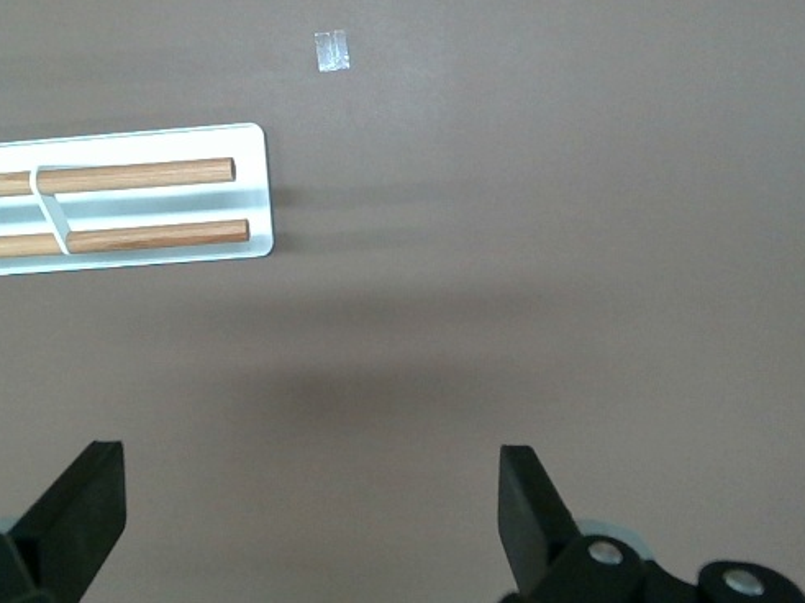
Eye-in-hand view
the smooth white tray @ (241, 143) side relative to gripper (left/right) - left
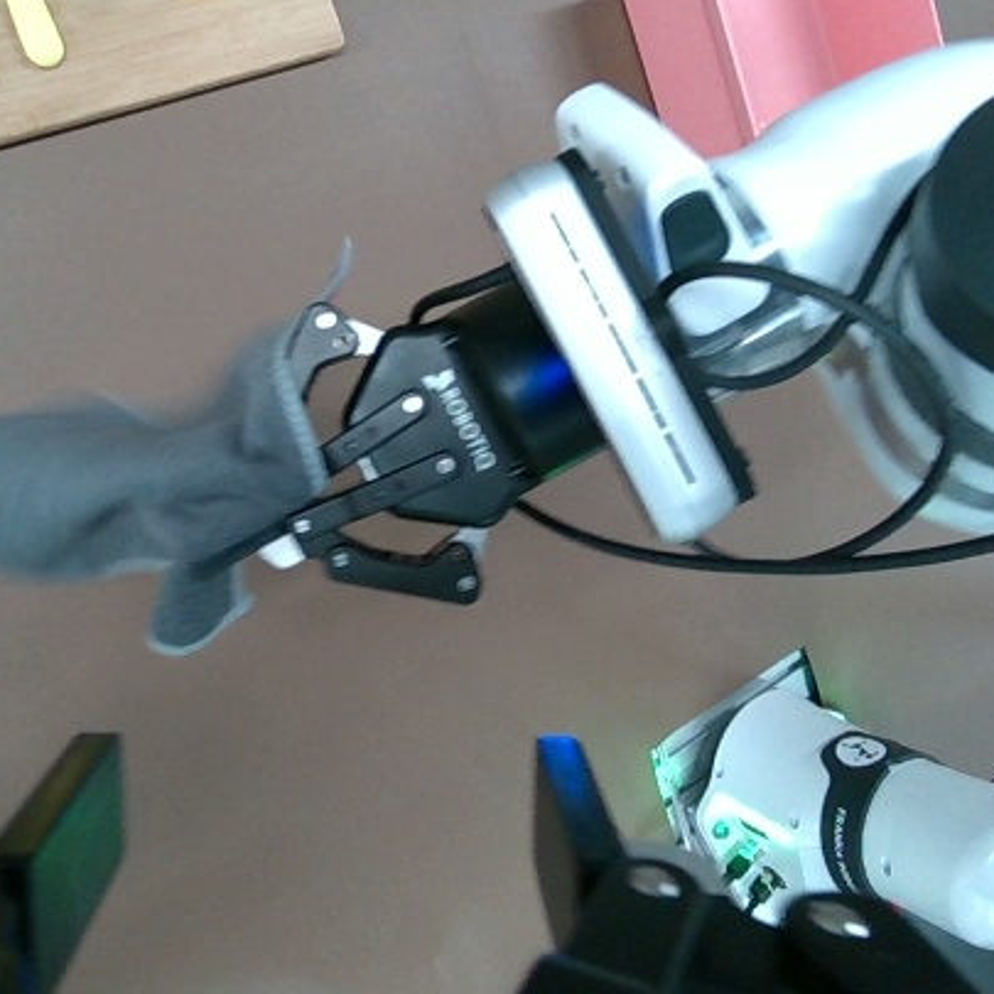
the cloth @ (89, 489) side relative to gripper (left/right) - left
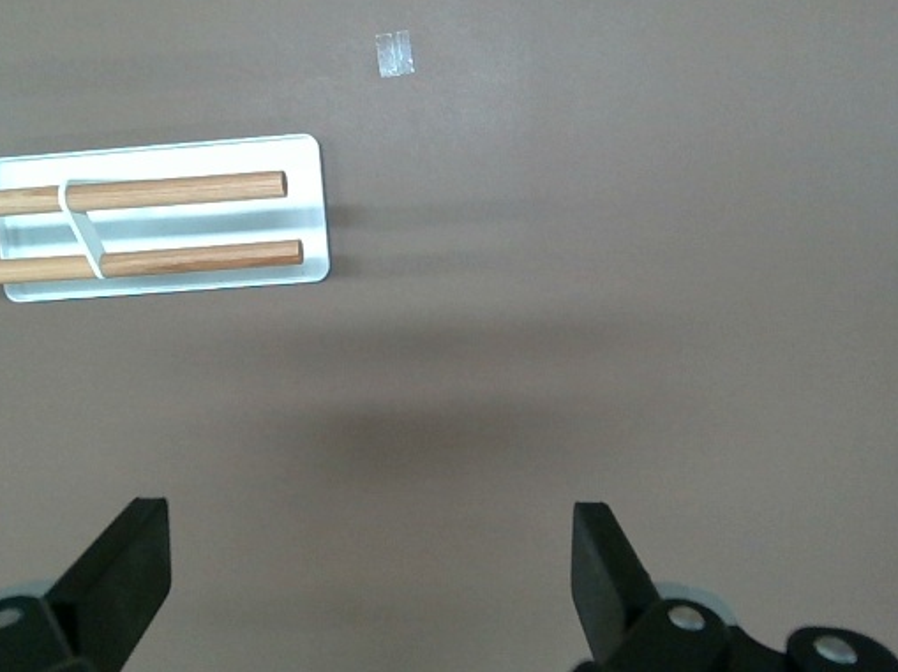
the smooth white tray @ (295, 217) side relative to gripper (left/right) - left
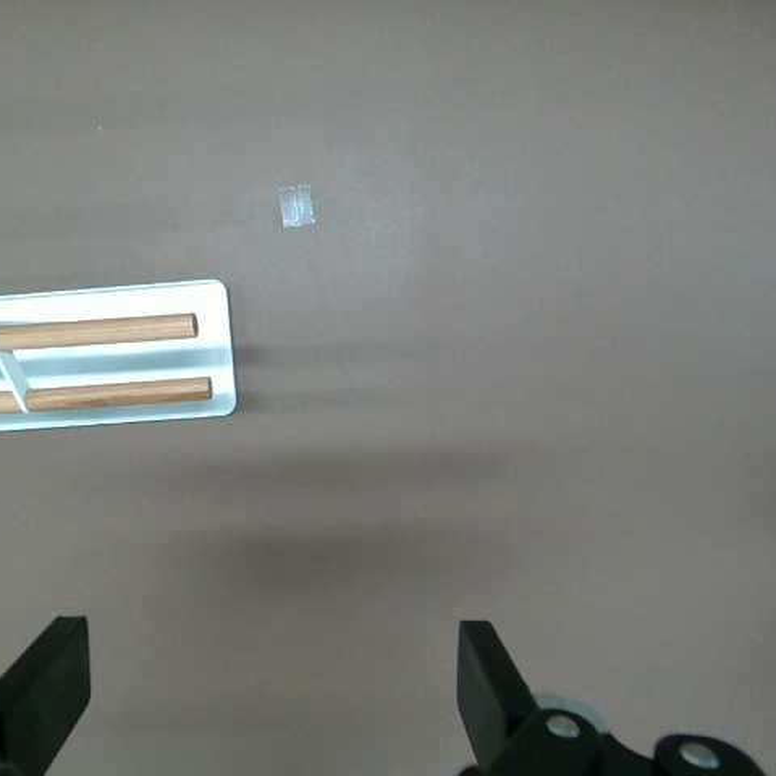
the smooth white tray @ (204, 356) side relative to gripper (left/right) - left
